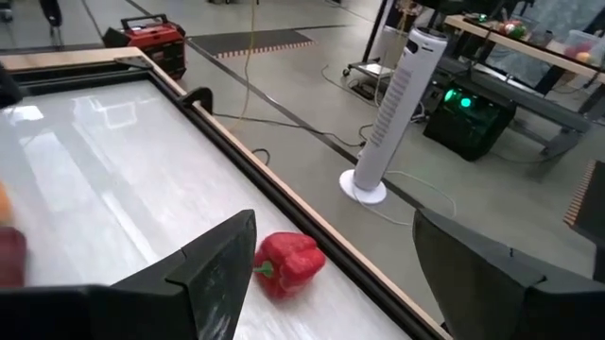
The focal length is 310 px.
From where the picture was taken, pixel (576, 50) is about 222.2 cm away.
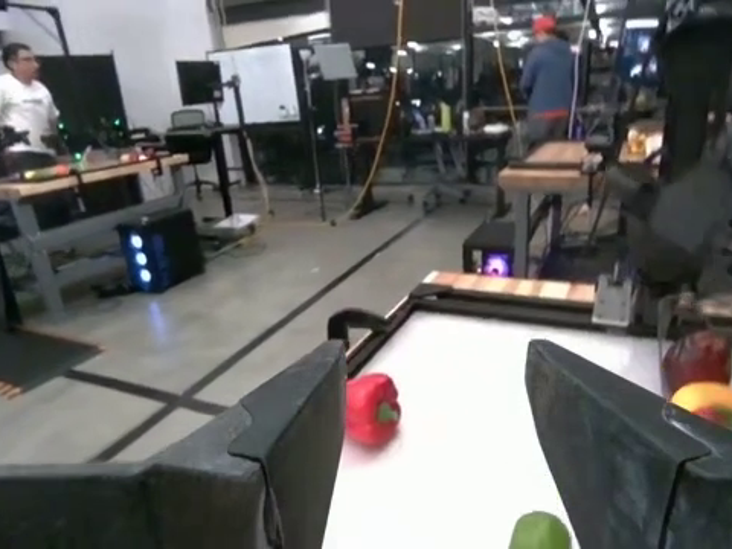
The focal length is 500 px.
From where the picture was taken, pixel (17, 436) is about 197.4 cm away.
